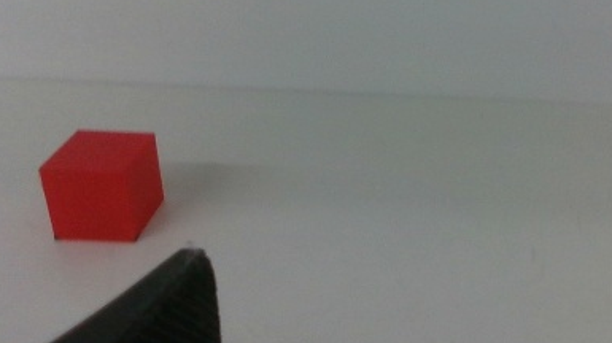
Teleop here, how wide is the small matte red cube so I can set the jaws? 7.0 centimeters
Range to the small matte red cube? 42.3 centimeters
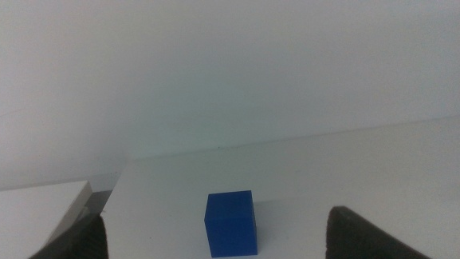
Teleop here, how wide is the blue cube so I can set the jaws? 5.1 centimeters
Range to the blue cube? 37.1 centimeters
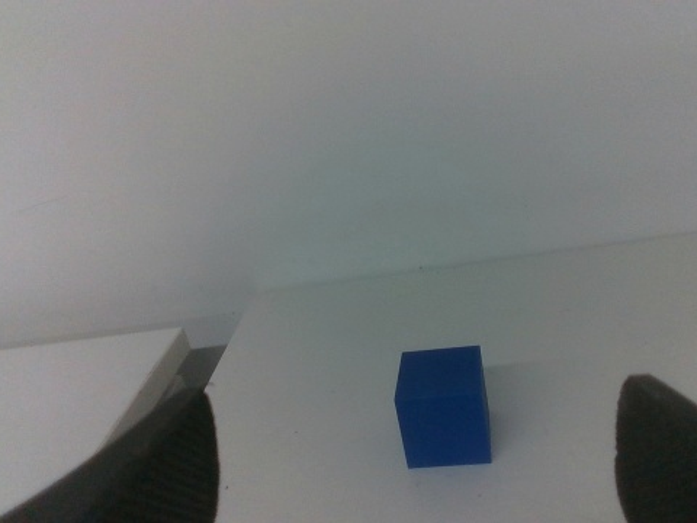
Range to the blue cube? 37.2 centimeters
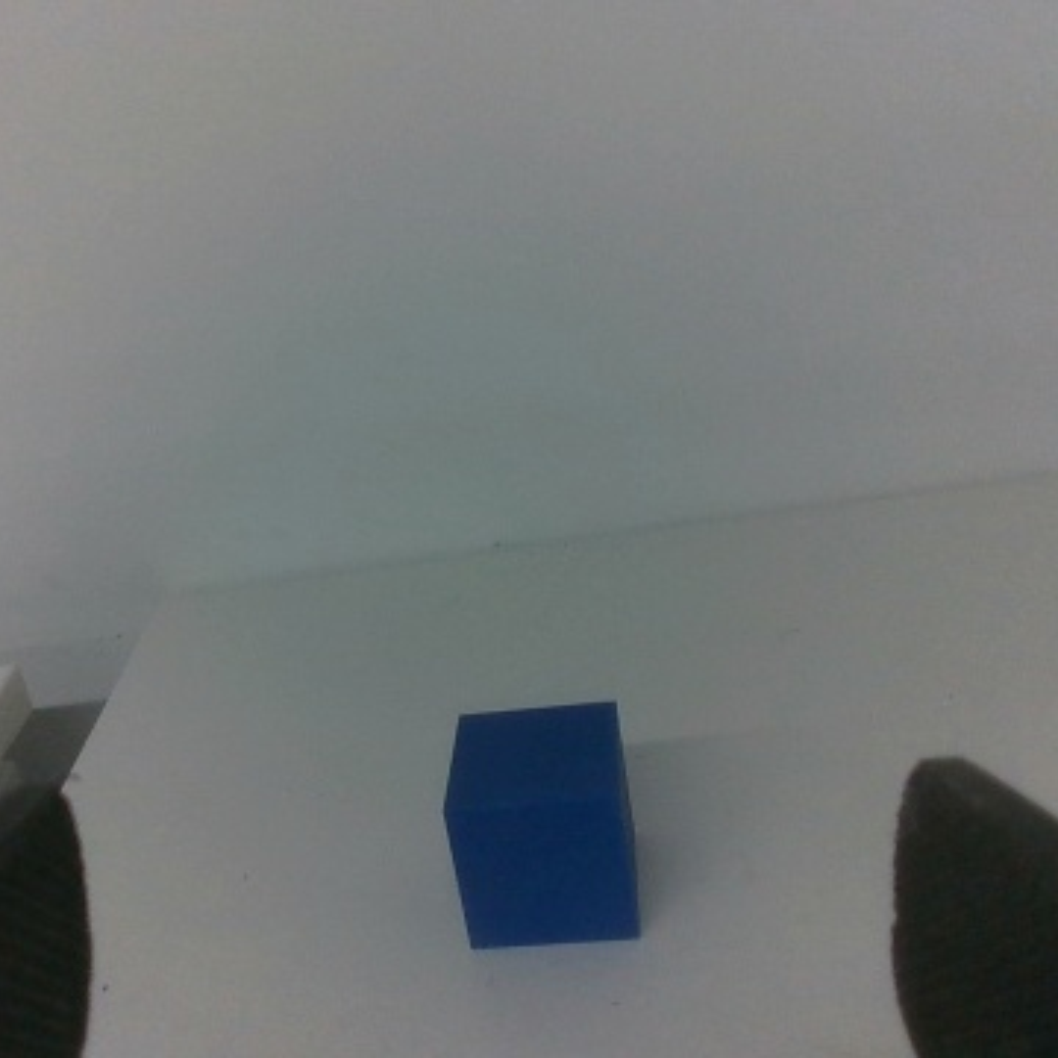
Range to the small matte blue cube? 37.2 centimeters
